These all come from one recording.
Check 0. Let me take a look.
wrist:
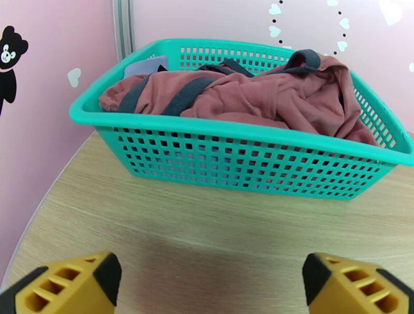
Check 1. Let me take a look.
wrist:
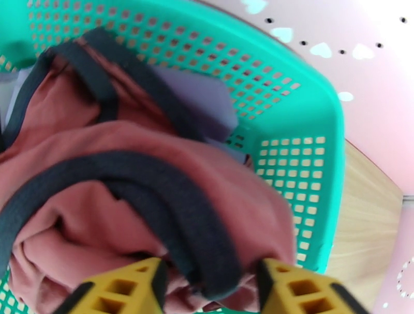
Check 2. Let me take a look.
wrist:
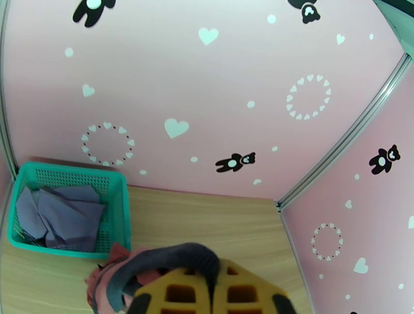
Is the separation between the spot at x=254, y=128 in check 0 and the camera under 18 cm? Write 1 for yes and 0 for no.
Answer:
1
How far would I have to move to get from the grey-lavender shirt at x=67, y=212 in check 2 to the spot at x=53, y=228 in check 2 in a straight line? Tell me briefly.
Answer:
Just about 6.9 cm.
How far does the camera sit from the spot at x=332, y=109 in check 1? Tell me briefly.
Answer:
That's 16.8 cm.
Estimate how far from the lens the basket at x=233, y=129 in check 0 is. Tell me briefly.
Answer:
Looks like 13.5 cm.
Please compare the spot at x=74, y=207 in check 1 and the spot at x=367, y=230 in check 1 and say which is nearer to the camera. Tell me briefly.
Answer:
That's the spot at x=74, y=207 in check 1.
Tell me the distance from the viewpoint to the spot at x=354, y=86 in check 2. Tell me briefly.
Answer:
Maybe 58.8 cm.
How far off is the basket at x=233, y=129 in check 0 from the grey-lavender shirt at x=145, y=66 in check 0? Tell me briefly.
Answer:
Close to 17.3 cm.
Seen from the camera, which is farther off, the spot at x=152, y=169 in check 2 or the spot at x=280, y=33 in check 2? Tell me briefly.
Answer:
Looks like the spot at x=152, y=169 in check 2.
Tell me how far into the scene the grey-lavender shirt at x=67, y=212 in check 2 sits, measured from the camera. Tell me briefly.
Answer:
Around 48.8 cm.
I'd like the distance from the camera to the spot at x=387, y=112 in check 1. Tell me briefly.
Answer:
That's 22.3 cm.
